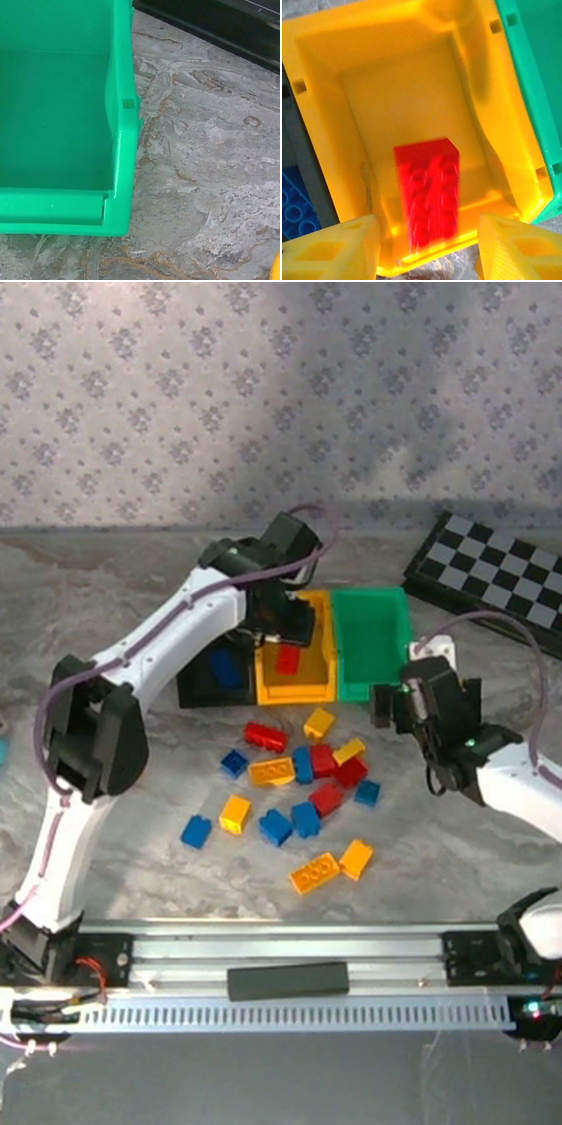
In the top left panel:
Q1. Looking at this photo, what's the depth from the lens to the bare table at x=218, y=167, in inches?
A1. 9.4 inches

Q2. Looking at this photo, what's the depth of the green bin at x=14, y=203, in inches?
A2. 6.4 inches

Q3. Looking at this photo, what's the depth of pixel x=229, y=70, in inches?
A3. 11.5 inches

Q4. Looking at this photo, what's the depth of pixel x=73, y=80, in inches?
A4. 10.2 inches

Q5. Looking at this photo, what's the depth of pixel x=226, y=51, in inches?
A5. 11.9 inches

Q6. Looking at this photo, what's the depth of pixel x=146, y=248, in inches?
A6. 7.9 inches

